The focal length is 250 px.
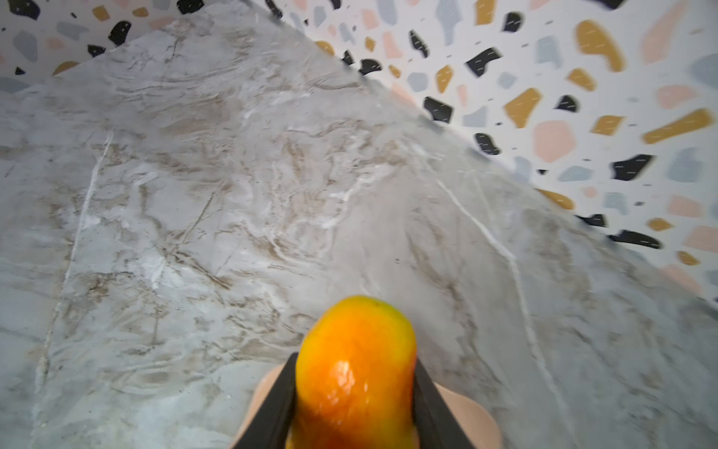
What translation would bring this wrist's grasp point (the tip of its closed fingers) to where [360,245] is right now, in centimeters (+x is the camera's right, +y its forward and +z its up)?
(0.9, 23.1, 2.1)

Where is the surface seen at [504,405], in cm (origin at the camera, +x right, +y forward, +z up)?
(16.1, 26.8, -18.4)

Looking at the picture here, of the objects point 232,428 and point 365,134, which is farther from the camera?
point 365,134

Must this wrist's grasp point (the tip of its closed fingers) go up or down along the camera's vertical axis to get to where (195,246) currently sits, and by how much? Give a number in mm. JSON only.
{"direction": "up", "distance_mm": 23}

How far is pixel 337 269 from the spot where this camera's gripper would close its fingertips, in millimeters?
216

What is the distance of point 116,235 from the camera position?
298 millimetres

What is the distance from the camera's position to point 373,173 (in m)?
0.38

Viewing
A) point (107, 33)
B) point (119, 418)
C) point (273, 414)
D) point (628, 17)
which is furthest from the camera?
point (107, 33)

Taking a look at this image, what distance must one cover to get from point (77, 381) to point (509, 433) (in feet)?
1.40

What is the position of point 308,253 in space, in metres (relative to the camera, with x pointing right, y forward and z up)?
(-0.056, 0.313, -0.038)

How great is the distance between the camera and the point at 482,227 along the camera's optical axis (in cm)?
35.7

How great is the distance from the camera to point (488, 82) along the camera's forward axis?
367 mm

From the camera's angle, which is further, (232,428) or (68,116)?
(68,116)

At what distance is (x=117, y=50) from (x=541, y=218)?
727mm

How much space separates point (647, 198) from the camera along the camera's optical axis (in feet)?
1.10

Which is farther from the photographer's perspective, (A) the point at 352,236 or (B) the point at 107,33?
(B) the point at 107,33

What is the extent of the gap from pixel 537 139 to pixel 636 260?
0.22 meters

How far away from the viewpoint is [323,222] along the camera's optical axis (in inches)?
13.14

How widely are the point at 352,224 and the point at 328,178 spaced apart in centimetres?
7.6

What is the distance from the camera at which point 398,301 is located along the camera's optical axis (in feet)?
0.99

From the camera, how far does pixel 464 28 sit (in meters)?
0.34

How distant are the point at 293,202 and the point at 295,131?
0.12 metres

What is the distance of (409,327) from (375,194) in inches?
10.87

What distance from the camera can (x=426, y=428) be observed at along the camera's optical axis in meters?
0.07

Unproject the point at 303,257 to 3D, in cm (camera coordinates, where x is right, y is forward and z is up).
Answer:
(-6.2, 31.0, -4.2)

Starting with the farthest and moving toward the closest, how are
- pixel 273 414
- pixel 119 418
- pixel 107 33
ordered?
pixel 107 33 > pixel 119 418 > pixel 273 414

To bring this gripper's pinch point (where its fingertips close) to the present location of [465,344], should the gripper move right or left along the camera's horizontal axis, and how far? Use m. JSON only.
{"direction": "right", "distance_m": 0.129}
